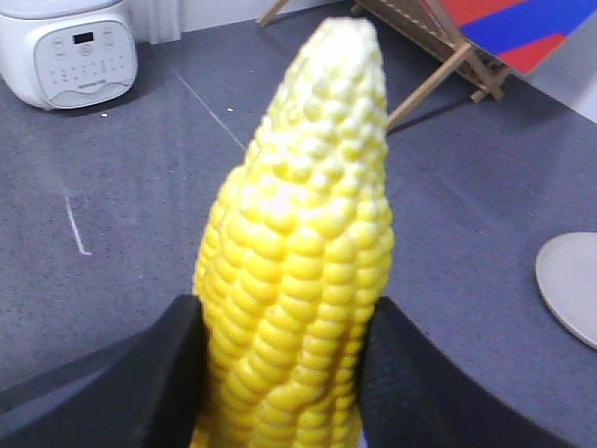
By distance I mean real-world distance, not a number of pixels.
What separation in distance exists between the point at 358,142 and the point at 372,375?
0.147 feet

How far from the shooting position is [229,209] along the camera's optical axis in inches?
4.23

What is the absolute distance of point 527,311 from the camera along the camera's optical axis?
661 millimetres

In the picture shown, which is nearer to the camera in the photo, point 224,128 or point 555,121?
point 224,128

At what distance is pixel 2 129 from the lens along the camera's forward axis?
807 mm

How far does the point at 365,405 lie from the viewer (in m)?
0.109

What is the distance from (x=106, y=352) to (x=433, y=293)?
1.228ft

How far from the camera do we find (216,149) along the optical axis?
0.818 metres

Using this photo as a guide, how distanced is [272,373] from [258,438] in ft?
0.052

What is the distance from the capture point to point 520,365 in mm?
608

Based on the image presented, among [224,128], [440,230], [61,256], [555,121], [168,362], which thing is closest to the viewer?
[168,362]

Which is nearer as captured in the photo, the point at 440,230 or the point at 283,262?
the point at 283,262

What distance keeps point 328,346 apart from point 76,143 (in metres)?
0.784

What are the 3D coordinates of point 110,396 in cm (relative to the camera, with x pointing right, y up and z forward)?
(-2.7, -2.5, 7.9)

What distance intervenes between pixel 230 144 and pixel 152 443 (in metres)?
0.779

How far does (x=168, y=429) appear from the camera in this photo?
8.4 centimetres

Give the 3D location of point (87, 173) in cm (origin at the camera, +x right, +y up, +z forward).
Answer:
(-29.3, 7.1, 75.4)

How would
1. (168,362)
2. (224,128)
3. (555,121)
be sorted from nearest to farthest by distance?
(168,362) → (224,128) → (555,121)

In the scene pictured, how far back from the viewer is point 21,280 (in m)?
0.612

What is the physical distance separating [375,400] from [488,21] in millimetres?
860

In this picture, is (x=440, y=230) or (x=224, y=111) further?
(x=224, y=111)

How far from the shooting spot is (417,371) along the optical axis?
88 millimetres

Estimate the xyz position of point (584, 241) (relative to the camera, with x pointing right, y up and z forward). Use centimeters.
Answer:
(38.1, -2.3, 74.5)
